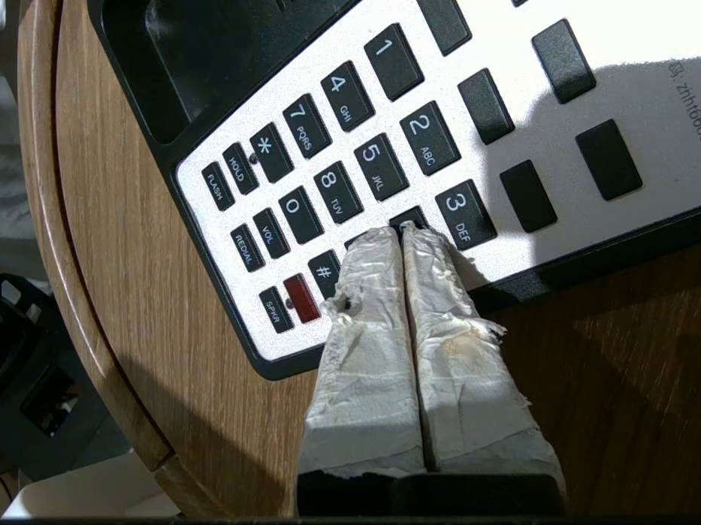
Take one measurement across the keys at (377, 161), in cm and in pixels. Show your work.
Actual size ≈ 1.6 cm
Edges: (368, 141), (393, 194)
Size in pixels = √((393 - 368)² + (194 - 141)²) = 59 px
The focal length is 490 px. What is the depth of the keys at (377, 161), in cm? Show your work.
Distance = focal length × actual size / size in pixels = 490 × 1.6 / 59 = 13.3 cm
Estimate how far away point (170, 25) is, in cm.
16.4
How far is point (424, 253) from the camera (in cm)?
11.7
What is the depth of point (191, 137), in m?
0.161
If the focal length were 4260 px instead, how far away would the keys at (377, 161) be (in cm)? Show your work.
Distance = focal length × actual size / size in pixels = 4260 × 1.6 / 59 = 115.5 cm
